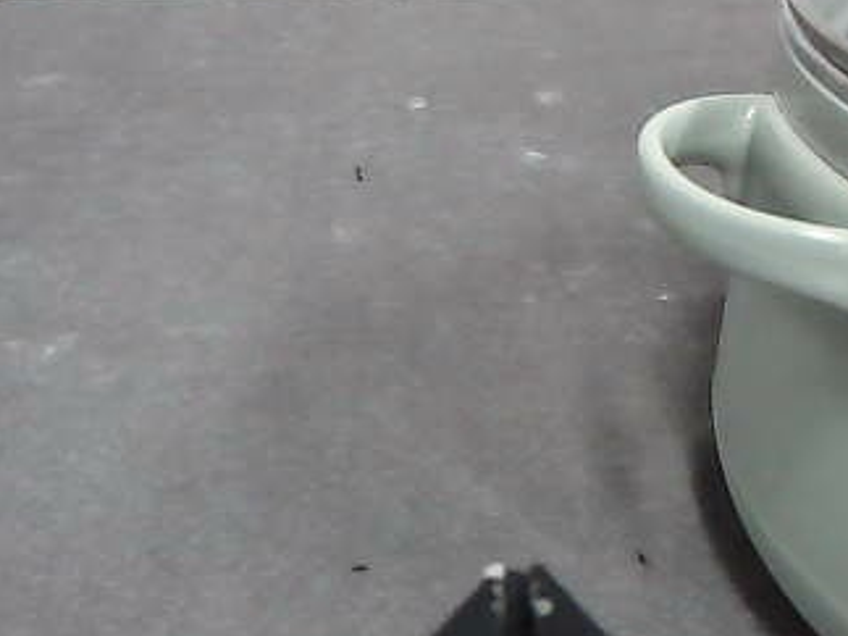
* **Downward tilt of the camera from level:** 31 degrees
